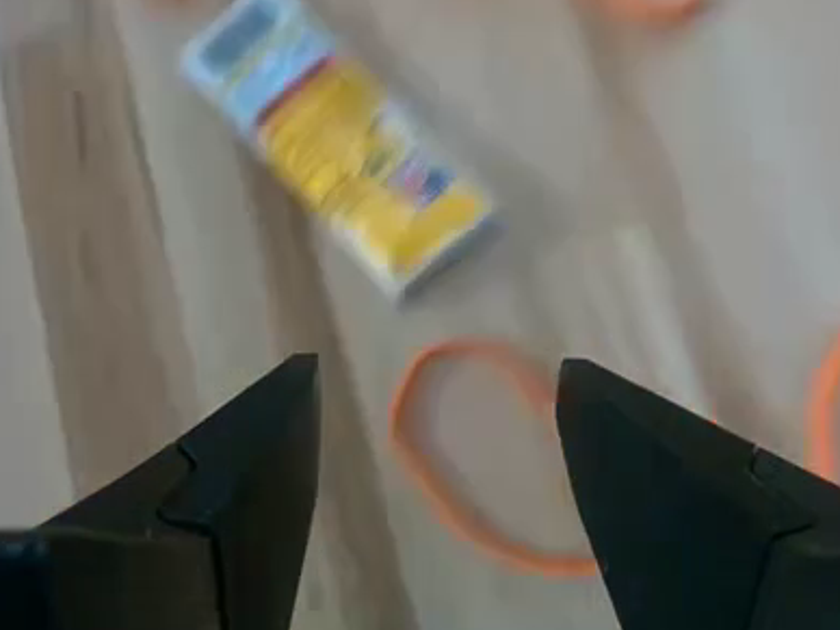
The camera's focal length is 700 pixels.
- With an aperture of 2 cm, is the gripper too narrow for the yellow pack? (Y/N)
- Y.
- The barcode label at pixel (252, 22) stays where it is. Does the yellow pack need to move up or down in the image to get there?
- Up.
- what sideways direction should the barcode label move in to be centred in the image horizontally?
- Right.
